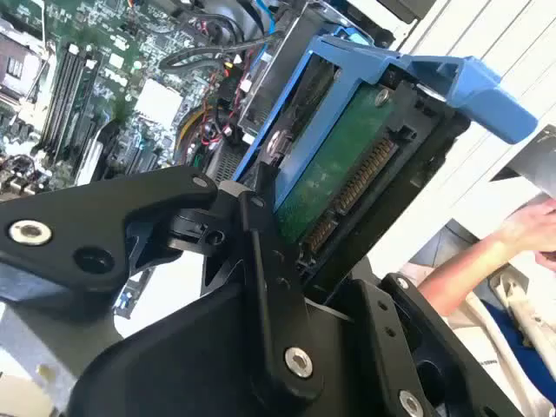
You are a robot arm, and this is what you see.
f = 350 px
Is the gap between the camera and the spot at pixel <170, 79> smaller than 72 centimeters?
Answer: yep
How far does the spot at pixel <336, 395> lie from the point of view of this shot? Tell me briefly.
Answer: Close to 7.4 centimeters.
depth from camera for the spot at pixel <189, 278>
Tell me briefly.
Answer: 54.9 centimeters, roughly.
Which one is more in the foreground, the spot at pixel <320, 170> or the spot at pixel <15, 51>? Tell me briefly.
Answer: Should be the spot at pixel <320, 170>.
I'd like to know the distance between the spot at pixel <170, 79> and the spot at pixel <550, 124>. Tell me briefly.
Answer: Estimated: 50.1 centimeters.
